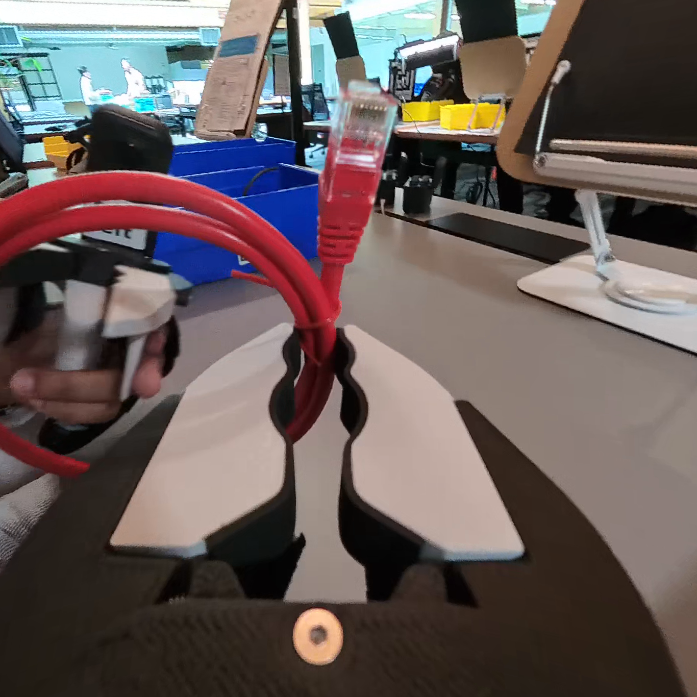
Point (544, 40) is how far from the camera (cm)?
roughly 43.5 cm
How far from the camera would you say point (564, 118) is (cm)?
roughly 40.8 cm
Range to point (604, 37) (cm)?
roughly 39.0 cm
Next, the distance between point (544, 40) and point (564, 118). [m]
roughly 0.097 m
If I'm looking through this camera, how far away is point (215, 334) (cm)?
roughly 42.0 cm
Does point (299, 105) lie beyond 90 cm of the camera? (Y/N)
Y
